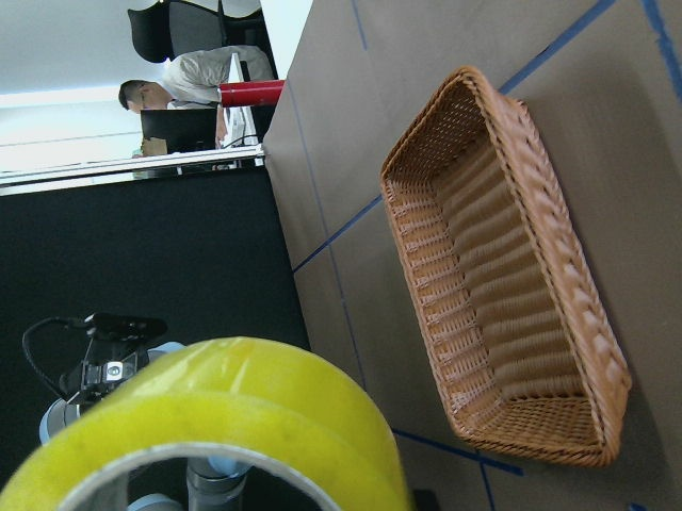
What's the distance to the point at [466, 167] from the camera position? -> 0.546 m
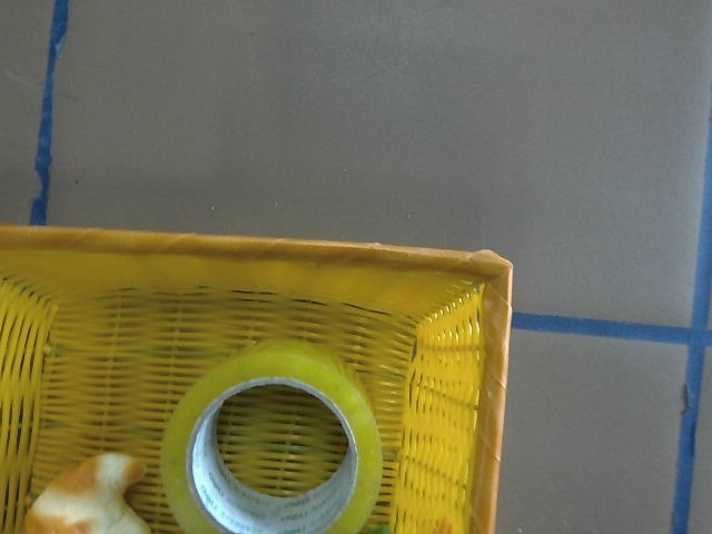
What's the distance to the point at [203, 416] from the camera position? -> 0.249 m
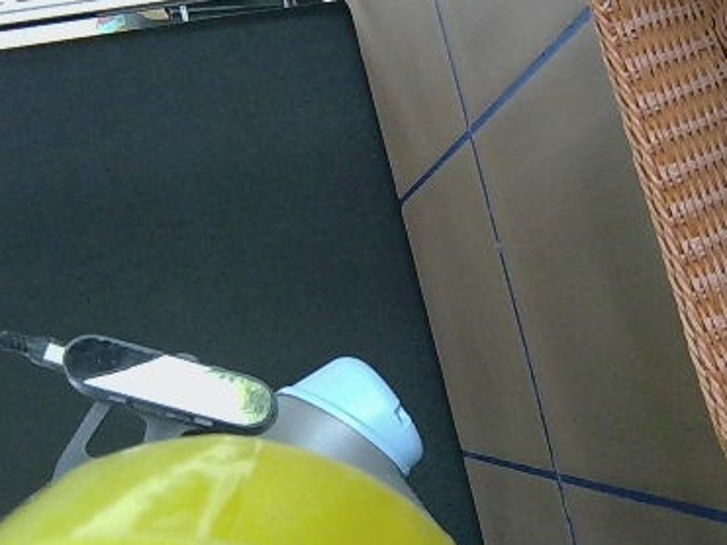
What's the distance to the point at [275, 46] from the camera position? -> 1.433 m
